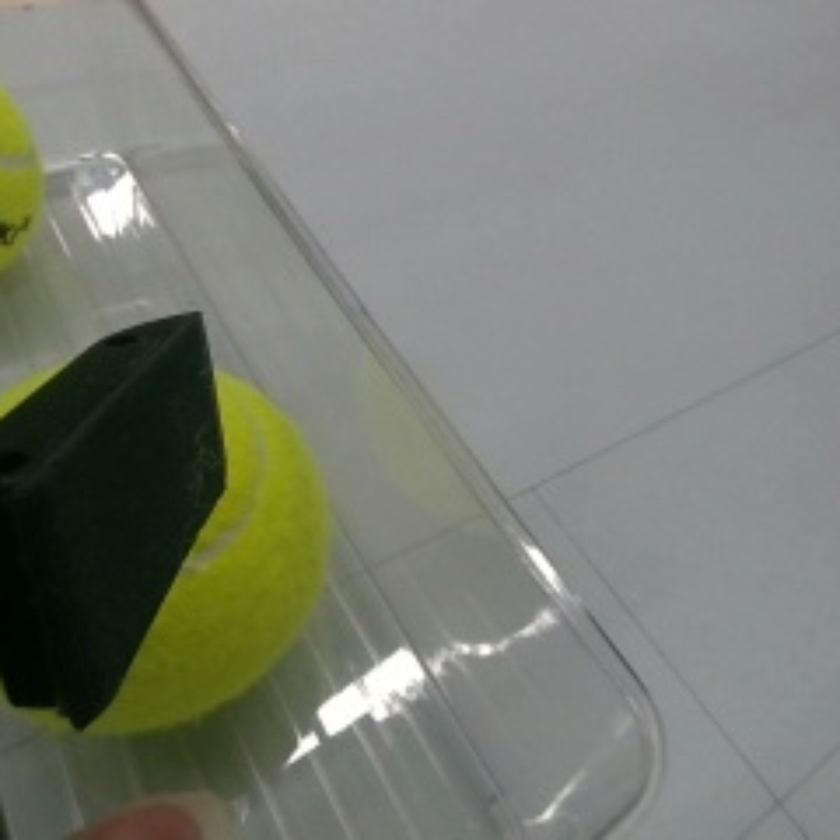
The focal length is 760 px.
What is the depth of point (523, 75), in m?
0.345
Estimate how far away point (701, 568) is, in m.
0.195
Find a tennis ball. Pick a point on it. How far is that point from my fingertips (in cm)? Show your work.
Where the fingertips would meet: pixel (522, 387), depth ≈ 10.8 cm
Tennis ball: pixel (246, 589), depth ≈ 12.2 cm
Forward = object depth − fingertip depth = 12.2 − 10.8 = 1.4 cm
Right of the fingertips ≈ -4.4 cm
Down from the fingertips ≈ 3.2 cm
Total distance = √(forward² + right² + down²) = √(1.4² + (-4.4)² + 3.2²) = 5.6 cm
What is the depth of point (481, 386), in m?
0.221
